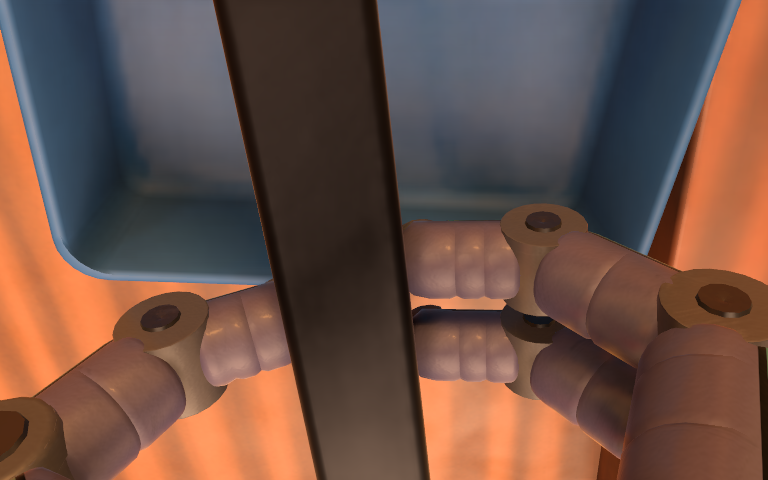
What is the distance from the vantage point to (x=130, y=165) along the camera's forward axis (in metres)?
0.156

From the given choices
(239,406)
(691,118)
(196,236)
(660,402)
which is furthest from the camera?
(239,406)

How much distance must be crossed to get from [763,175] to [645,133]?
0.037m

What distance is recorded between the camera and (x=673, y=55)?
12.2 centimetres

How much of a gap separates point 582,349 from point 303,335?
3.5 cm

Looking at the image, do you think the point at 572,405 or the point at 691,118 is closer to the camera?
the point at 572,405

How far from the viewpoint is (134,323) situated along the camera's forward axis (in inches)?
3.00

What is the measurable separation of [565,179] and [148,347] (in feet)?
0.416

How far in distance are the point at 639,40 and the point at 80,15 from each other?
12.4cm

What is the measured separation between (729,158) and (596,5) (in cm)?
4.8

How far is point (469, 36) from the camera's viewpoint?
0.474 feet

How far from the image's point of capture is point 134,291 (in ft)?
0.599

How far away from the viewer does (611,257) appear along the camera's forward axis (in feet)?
0.216

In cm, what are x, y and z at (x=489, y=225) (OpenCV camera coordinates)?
(1.3, -0.2, 7.5)

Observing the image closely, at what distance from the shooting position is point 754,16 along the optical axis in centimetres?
12.4

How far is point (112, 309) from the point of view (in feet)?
0.610

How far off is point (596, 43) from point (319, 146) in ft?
0.362

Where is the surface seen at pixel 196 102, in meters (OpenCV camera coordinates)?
(-0.047, -0.035, 0.150)

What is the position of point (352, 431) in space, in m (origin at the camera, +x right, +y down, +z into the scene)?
(-0.004, 0.025, 0.078)

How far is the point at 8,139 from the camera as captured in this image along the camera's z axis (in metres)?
0.155

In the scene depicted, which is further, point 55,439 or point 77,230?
point 77,230

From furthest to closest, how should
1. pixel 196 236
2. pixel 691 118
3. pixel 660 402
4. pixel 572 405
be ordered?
pixel 196 236 → pixel 691 118 → pixel 572 405 → pixel 660 402
